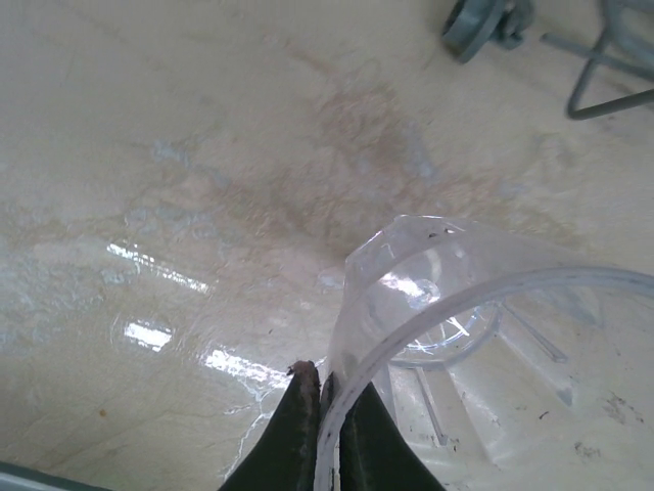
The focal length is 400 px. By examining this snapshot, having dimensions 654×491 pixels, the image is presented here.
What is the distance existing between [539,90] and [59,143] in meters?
0.242

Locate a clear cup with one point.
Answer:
(480, 338)

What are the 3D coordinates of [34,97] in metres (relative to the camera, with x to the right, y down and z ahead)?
(-0.132, -0.066, 0.180)

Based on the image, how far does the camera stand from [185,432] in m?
0.204

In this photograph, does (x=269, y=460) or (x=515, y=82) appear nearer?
(x=269, y=460)

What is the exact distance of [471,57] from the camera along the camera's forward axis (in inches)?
7.33

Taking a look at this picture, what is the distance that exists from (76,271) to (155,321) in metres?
0.044

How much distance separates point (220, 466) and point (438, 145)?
8.02 inches

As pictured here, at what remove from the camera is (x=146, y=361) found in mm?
198

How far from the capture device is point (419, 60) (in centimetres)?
20.1

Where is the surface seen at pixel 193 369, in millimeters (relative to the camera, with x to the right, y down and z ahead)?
(-66, 64, 202)

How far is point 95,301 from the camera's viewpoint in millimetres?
193

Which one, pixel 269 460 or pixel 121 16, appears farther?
pixel 121 16

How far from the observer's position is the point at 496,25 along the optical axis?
0.176 meters

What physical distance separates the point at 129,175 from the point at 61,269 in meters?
0.056

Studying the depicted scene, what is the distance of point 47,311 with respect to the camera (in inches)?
7.48

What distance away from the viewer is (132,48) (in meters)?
0.183
